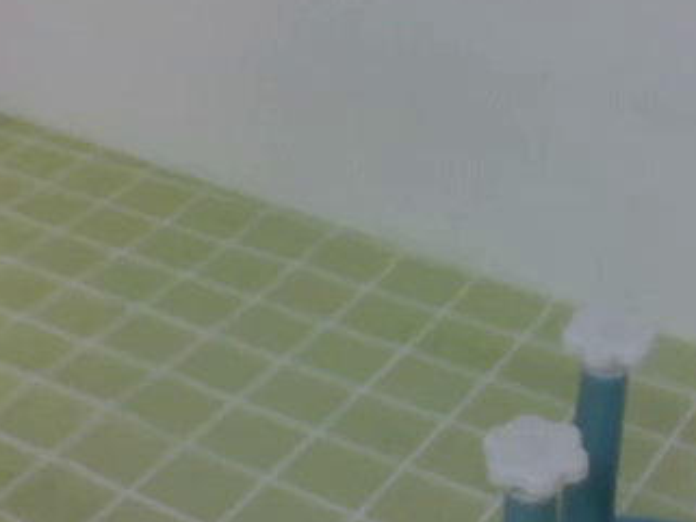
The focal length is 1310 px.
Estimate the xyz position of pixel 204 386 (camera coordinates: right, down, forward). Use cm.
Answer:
(-7.4, 6.5, 67.4)

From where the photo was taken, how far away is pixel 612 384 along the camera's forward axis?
0.45 meters

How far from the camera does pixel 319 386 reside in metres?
0.67

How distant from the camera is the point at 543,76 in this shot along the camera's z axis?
68.1cm

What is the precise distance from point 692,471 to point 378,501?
0.15m

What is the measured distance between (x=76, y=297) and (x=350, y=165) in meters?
0.18

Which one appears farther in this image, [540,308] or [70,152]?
[70,152]

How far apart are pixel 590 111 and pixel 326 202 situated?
20.0cm

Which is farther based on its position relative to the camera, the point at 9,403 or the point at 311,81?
the point at 311,81

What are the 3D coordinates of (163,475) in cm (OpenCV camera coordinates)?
(-8.7, 10.1, 61.1)

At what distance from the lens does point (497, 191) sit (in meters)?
0.73

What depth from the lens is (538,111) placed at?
0.69 metres

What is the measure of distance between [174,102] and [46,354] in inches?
8.46

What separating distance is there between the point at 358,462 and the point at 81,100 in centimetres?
39.3

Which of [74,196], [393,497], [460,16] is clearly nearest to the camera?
[393,497]

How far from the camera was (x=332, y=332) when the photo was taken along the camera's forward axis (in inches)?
28.21

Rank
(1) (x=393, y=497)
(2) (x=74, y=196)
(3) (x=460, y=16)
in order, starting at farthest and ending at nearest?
(2) (x=74, y=196) → (3) (x=460, y=16) → (1) (x=393, y=497)

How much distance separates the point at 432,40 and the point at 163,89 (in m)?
0.21

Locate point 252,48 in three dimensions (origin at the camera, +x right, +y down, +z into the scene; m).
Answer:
(-0.056, -0.125, 0.787)

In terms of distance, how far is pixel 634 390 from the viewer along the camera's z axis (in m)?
0.67

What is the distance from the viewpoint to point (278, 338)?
713mm

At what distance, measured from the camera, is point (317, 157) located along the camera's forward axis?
2.621 ft
